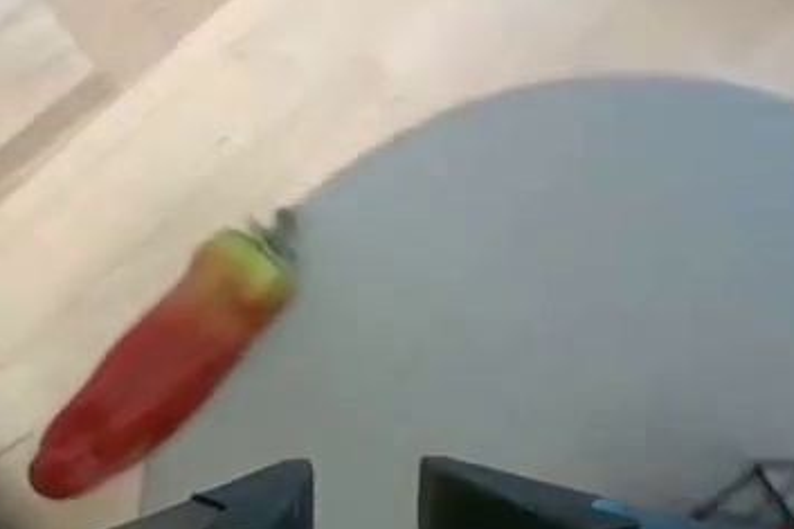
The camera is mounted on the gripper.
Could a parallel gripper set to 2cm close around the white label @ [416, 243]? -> No white label in view, so I can't say.
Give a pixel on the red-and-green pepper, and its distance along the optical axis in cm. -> [156, 365], 25.8cm
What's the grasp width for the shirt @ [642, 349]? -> I'd need a view that shows the shirt, and this one doesn't.
